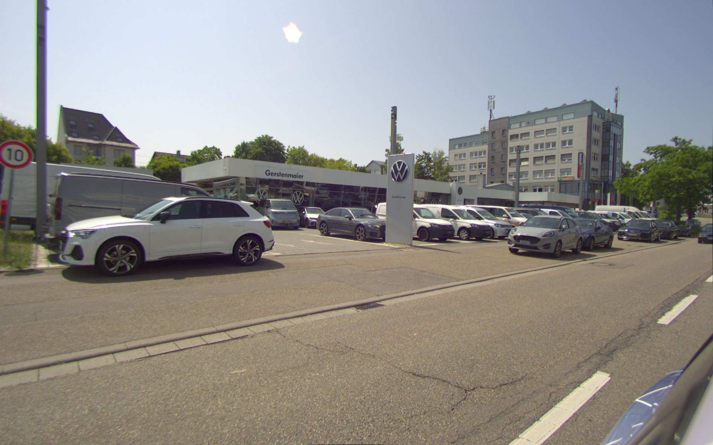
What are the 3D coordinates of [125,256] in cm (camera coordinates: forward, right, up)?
(727, -446, -73)

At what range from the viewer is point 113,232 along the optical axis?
7134 millimetres

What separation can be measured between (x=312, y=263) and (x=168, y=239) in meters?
3.55

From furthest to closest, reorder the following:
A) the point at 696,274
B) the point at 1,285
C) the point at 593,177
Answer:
1. the point at 593,177
2. the point at 696,274
3. the point at 1,285

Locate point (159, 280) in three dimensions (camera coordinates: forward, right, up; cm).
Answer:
(704, -366, -114)

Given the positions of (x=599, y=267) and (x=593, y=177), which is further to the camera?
(x=593, y=177)

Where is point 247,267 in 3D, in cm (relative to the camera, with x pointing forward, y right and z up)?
(863, -245, -112)

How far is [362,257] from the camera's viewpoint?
11.2 meters

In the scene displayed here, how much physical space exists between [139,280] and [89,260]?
40.8 inches

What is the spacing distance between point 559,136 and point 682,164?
160ft

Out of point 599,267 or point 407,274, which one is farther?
point 599,267

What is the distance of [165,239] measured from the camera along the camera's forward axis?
25.4ft

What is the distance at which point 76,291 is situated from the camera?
19.5 feet

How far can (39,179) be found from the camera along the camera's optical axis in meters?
11.7

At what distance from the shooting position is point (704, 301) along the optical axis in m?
6.79

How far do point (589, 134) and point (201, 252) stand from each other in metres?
86.4

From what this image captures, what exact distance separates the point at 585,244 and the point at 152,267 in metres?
17.2

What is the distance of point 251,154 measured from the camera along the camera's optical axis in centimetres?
7457

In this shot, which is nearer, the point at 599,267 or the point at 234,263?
the point at 234,263

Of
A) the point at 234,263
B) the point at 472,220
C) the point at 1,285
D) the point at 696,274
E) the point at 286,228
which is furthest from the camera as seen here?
the point at 286,228

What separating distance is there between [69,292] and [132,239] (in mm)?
1896

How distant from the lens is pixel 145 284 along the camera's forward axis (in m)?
6.66

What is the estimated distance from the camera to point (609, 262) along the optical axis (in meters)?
12.8
